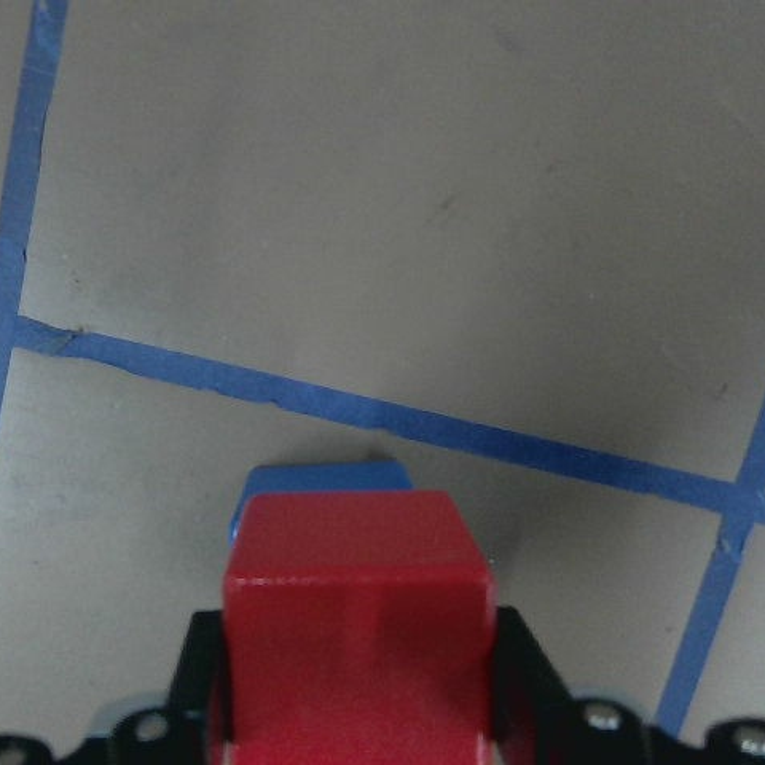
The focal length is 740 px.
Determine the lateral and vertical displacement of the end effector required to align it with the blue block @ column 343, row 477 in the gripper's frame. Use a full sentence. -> The sideways and vertical offset from the gripper's axis to the blue block @ column 343, row 477 is 0.1 cm right and 2.4 cm up.
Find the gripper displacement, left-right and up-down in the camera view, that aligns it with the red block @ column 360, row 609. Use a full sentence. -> You point straight at the red block @ column 360, row 609 after moving 0.0 cm right and 1.7 cm up.
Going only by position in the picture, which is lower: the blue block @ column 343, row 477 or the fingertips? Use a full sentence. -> In the picture, the fingertips appear lower than the blue block @ column 343, row 477.
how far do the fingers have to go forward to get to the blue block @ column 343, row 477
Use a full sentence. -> Measured along the approach axis, the fingertips are short of the blue block @ column 343, row 477 by 6.0 cm.
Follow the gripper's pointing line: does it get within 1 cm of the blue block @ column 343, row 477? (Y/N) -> N
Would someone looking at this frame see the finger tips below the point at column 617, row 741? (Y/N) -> N.
